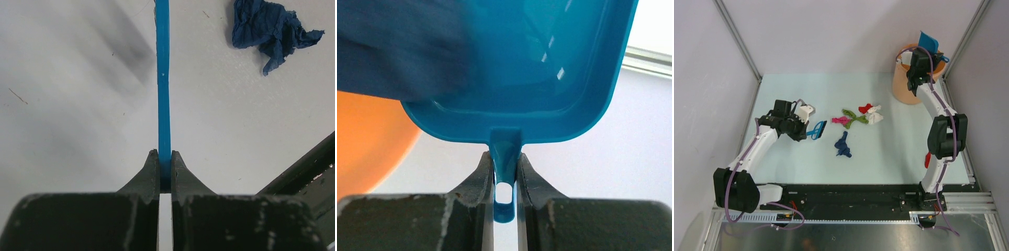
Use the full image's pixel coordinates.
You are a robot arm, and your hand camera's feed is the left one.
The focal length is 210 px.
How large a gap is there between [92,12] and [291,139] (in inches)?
11.90

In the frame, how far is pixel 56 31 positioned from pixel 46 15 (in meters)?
0.018

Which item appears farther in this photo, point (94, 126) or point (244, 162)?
point (244, 162)

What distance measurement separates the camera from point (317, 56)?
260 millimetres

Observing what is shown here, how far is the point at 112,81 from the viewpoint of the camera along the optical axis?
245 millimetres

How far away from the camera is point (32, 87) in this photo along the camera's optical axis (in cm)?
23.8

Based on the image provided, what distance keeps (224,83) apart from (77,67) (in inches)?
7.03

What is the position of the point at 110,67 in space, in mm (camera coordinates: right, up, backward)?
(-69, 71, -241)

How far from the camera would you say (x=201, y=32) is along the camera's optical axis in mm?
240

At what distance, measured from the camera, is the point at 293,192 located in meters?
0.309

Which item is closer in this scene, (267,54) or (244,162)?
(267,54)

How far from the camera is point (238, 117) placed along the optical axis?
0.271 m

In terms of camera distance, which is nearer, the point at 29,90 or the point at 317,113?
the point at 29,90

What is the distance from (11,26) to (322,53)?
371 millimetres

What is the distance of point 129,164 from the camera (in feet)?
0.895

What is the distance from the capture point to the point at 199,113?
0.265 m

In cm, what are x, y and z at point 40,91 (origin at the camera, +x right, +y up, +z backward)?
(-15.3, 4.2, -24.0)
